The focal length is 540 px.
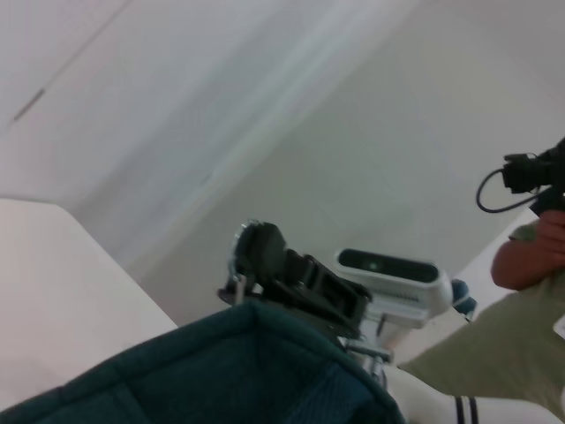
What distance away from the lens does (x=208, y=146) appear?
3.430 ft

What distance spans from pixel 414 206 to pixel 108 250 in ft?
2.802

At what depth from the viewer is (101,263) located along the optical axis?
2.401 feet

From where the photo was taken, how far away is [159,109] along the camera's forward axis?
758mm

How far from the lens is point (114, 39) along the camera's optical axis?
0.548 meters

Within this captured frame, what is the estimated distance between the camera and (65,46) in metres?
0.501

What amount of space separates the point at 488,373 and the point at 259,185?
2.715ft

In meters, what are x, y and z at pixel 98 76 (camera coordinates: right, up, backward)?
(-0.191, 0.148, -0.581)

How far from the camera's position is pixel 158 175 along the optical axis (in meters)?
0.962

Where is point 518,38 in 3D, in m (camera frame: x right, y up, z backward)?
(0.668, 0.486, -1.500)

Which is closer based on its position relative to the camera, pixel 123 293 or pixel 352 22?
pixel 123 293

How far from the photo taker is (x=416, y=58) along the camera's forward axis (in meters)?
1.483

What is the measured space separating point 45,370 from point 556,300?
721mm

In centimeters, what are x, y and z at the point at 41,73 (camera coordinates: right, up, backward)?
(-22.0, 13.2, -50.9)

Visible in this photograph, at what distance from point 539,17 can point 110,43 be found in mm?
1357

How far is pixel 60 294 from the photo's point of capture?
0.582 metres

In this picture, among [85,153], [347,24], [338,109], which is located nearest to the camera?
[85,153]

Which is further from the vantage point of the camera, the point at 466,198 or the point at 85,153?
the point at 466,198

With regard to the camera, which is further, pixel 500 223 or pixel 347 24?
pixel 500 223

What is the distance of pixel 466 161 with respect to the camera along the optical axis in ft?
4.996

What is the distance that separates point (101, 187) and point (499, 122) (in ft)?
3.766

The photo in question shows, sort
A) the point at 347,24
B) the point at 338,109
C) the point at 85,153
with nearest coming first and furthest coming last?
the point at 85,153
the point at 347,24
the point at 338,109

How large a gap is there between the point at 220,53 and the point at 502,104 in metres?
1.038
